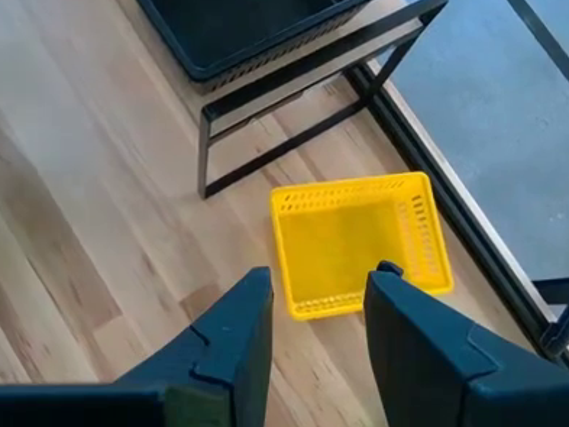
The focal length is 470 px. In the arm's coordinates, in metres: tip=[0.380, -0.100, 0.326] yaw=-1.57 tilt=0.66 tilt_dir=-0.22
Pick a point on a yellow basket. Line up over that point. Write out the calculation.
Yellow basket: pixel (358, 223)
Spot straight below the gripper: (230, 324)
Offset right in the picture ≈ 0.125 m
Offset up in the picture ≈ 0.100 m
Picture right, in the arm's axes = (cos(yaw), sin(yaw)) = (cos(-1.57), sin(-1.57)) = (0.001, -1.000)
Picture up, in the arm's axes = (-sin(yaw), cos(yaw)) = (1.000, 0.001)
Move = offset right × picture right + offset up × picture up = 0.125 × (0.001, -1.000) + 0.100 × (1.000, 0.001) = (0.100, -0.125) m
New position = tip + move = (0.380, -0.100) + (0.100, -0.125) = (0.480, -0.225) m
Length of the move = √(0.100² + (-0.125)²) = 0.160 m
Lined up before the move (within 0.02 m)? 0.160 ≥ 0.02, so no
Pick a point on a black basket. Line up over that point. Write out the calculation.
Black basket: pixel (238, 0)
Spot straight below the gripper: (230, 324)
Offset right in the picture ≈ -0.012 m
Offset up in the picture ≈ 0.228 m
Picture right, in the arm's axes = (cos(yaw), sin(yaw)) = (cos(-1.57), sin(-1.57)) = (0.001, -1.000)
Picture up, in the arm's axes = (-sin(yaw), cos(yaw)) = (1.000, 0.001)
Move = offset right × picture right + offset up × picture up = -0.012 × (0.001, -1.000) + 0.228 × (1.000, 0.001) = (0.228, 0.012) m
New position = tip + move = (0.380, -0.100) + (0.228, 0.012) = (0.608, -0.088) m
Length of the move = √(0.228² + 0.012²) = 0.228 m
Lined up before the move (within 0.02 m)? 0.228 ≥ 0.02, so no
